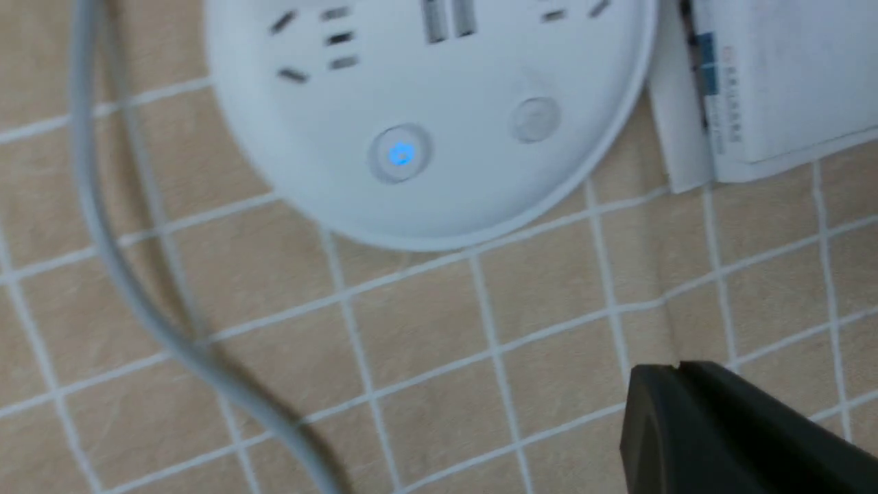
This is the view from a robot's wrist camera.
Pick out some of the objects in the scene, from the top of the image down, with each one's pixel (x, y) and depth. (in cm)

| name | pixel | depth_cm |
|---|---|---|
| white round plastic device | [412, 125] | 18.6 |
| gray cable | [197, 361] | 20.8 |

